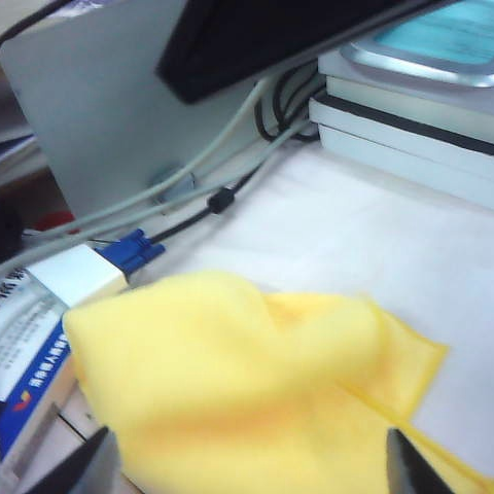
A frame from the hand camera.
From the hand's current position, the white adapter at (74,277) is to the left.
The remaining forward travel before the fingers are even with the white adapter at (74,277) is 194 mm.
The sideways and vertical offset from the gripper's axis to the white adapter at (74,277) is 136 mm left and 86 mm down.
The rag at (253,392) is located 145 mm from the end effector's fingertips.
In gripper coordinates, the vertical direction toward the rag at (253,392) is down.
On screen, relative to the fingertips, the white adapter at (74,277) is higher.
